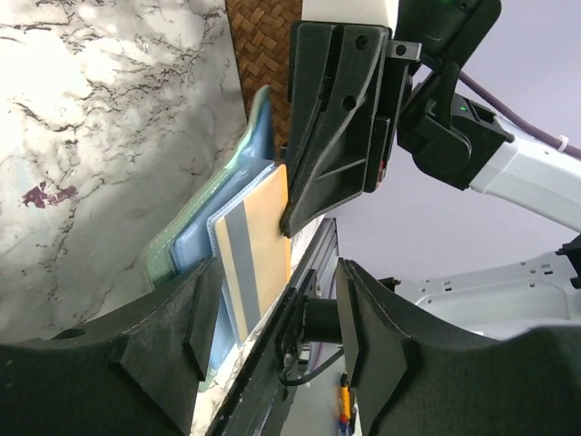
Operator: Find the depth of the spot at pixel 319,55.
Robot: 20.3 cm.
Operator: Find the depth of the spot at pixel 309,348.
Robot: 53.1 cm.
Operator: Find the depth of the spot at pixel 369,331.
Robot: 9.2 cm.
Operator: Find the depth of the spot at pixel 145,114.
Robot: 21.1 cm.
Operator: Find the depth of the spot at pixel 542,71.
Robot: 58.1 cm.
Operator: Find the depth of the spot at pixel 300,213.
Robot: 19.5 cm.
